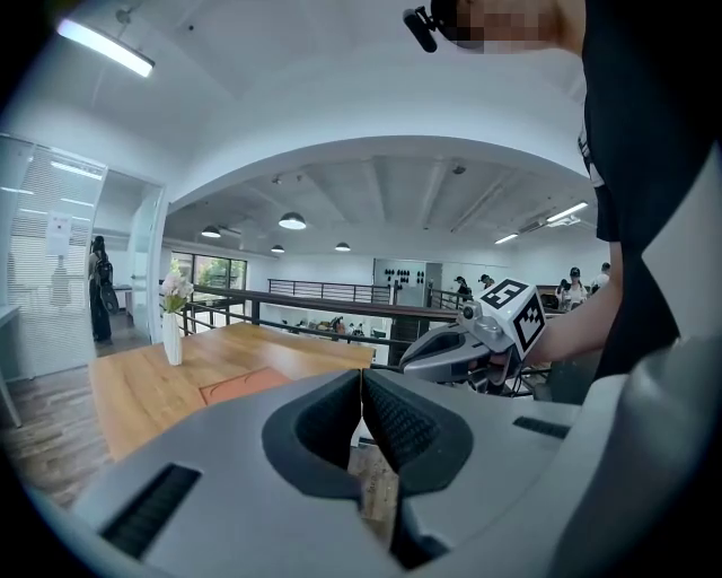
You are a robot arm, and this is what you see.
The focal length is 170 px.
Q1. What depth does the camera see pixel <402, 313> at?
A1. 3.4 ft.

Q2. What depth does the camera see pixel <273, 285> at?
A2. 23.1 ft.

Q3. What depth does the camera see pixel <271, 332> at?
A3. 3.4 ft.

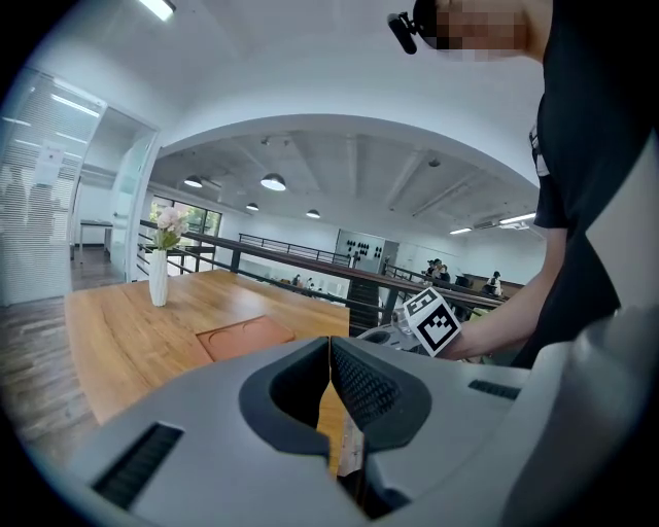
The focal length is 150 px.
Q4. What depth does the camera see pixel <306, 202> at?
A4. 20.0 ft.

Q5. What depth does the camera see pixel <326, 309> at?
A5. 2.9 ft.

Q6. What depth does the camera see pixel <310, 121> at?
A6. 3.7 ft.

